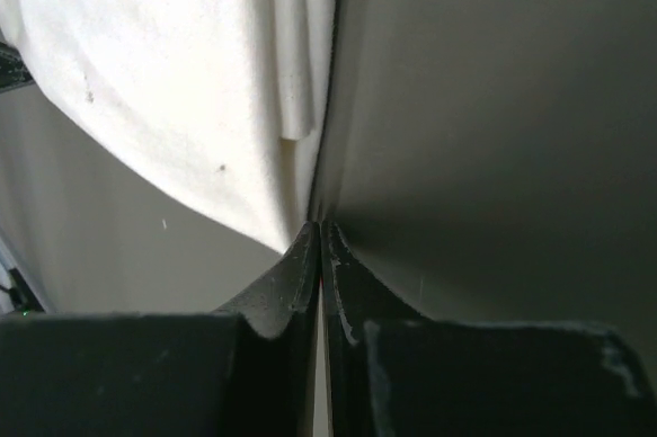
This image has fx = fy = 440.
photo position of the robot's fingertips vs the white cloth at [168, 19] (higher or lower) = lower
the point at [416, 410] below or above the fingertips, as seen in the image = below
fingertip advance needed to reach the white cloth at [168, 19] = 57 millimeters
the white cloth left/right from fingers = left by 53 millimeters
